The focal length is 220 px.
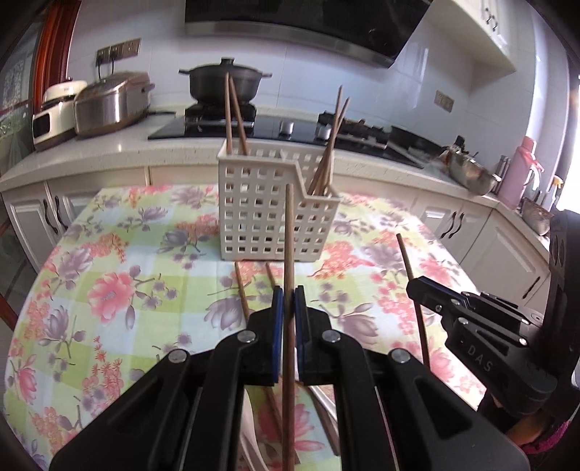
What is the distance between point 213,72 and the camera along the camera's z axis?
1.511ft

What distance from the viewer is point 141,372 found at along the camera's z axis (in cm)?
15.4

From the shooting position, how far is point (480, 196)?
625mm

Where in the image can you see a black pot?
(225, 82)

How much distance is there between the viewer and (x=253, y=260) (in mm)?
309

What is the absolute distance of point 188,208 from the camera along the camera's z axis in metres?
0.385

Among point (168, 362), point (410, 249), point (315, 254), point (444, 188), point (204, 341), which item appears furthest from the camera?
point (444, 188)

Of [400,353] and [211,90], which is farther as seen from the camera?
[211,90]

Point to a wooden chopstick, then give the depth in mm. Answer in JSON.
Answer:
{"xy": [289, 236], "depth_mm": 159}

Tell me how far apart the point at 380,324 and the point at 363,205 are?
0.326 m

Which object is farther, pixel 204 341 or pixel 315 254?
pixel 315 254

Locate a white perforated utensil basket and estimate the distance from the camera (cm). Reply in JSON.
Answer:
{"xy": [276, 203], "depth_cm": 25.3}

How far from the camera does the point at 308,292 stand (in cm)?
28.0

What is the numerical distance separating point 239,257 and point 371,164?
1.247 feet

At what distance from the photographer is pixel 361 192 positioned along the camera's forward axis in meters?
0.553

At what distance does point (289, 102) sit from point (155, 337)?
3.282 feet

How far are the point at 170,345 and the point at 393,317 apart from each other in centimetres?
27.2

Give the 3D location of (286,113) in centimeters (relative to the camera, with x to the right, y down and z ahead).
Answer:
(-1.2, -55.3, 88.0)

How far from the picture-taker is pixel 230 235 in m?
0.270

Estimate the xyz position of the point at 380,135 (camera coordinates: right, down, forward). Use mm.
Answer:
(313, -356, 669)
